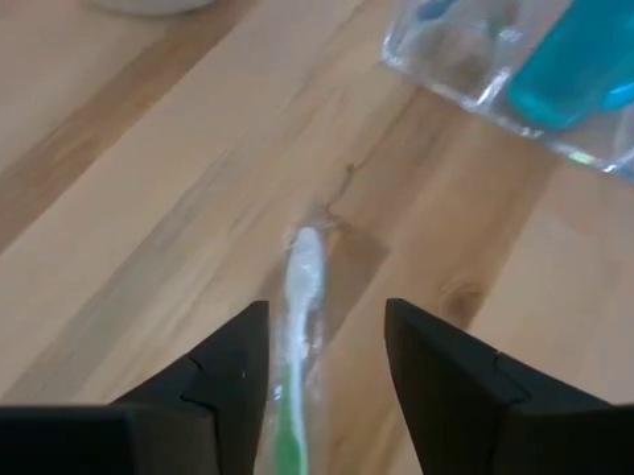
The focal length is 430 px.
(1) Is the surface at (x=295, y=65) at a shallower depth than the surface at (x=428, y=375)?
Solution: No.
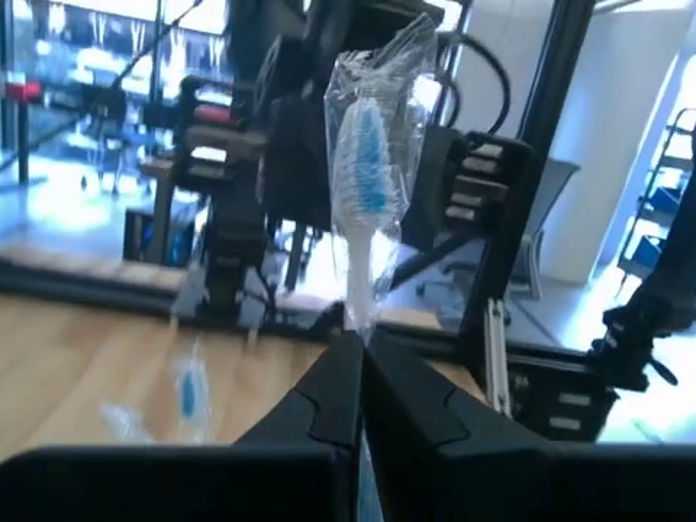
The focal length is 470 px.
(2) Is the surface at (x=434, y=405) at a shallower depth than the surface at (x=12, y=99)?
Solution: Yes.
